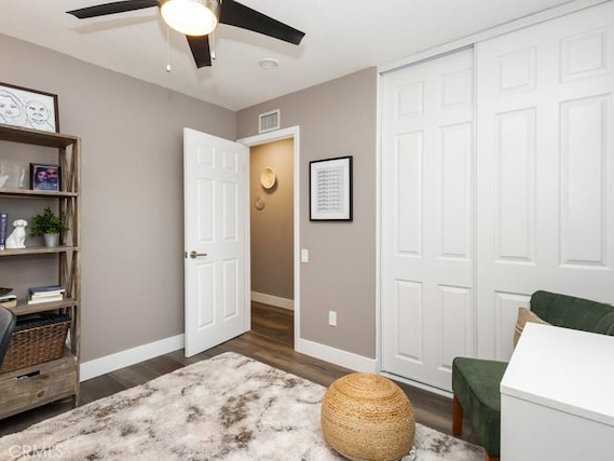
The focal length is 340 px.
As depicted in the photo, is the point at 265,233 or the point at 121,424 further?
the point at 265,233

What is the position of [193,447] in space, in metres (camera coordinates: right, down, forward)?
(-0.61, 1.17, 1.82)

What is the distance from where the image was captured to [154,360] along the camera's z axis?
308 cm

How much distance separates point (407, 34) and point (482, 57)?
530mm

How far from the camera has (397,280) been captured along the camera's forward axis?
2740mm

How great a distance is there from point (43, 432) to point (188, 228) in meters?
1.73

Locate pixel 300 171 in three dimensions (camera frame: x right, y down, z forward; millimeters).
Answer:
(-63, -571, 3271)

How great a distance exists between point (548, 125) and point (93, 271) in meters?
3.41

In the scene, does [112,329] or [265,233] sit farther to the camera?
[265,233]

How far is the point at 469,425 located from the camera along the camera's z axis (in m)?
2.07

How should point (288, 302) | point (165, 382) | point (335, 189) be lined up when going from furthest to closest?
point (288, 302)
point (335, 189)
point (165, 382)

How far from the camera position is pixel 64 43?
2.45m

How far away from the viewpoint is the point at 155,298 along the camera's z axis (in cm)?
318

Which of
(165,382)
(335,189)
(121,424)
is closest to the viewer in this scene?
(121,424)

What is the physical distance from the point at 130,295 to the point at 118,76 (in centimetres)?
189

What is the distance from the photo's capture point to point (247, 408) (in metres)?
2.19

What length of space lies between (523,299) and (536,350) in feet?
4.02

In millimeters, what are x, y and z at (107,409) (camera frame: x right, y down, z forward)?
(-1281, 1150, 2175)

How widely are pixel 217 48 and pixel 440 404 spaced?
3.01m

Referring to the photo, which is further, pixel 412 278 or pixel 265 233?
pixel 265 233

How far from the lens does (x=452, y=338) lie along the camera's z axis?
2.47m

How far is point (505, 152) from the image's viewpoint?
2219 millimetres

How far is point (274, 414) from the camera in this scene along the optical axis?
2.12 m
